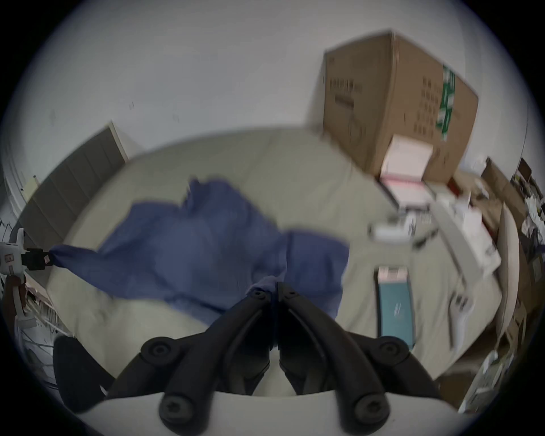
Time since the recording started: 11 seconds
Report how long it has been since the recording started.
11 seconds

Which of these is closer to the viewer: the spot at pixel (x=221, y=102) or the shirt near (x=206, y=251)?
The shirt near (x=206, y=251).

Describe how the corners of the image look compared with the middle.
The corners are dark, while the middle is brighter.

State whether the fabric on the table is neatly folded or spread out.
It is spread out and rumpled.

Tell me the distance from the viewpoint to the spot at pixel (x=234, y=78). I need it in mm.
660 millimetres.

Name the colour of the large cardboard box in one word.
Brown

